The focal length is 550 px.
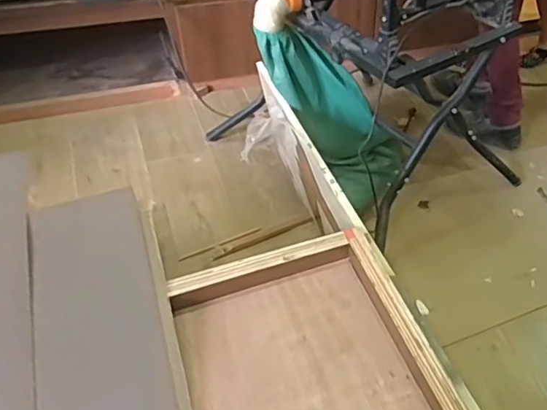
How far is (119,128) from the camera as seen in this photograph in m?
2.172

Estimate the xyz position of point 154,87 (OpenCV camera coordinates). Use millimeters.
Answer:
(-433, -461, 2250)

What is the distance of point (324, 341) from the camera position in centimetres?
98.1

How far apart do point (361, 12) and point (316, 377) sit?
5.148 feet

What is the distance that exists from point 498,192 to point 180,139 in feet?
3.710

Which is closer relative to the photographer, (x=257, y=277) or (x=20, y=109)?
(x=257, y=277)

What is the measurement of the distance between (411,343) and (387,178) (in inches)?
32.53

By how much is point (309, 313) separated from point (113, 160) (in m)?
1.230

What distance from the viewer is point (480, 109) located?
2.005 metres

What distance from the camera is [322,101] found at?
4.930 feet

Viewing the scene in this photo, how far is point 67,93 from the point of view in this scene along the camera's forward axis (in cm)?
223.6

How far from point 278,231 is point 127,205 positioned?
606mm

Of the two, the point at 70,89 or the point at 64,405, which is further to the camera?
the point at 70,89

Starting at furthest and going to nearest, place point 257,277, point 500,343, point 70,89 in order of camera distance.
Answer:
point 70,89
point 500,343
point 257,277

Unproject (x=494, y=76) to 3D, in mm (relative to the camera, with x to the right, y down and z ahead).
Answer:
(757, -441, 1757)

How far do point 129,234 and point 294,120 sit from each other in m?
0.506

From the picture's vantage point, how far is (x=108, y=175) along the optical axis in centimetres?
197.2

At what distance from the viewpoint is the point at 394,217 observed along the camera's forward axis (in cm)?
168.5

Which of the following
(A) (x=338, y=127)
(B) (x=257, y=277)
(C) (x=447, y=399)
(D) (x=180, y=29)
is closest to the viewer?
(C) (x=447, y=399)

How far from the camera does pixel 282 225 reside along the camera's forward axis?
171.4 cm

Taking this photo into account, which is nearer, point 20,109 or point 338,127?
point 338,127

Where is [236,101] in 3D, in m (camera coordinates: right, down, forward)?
(-0.124, -0.395, 2.147)

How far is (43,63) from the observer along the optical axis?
7.327 feet
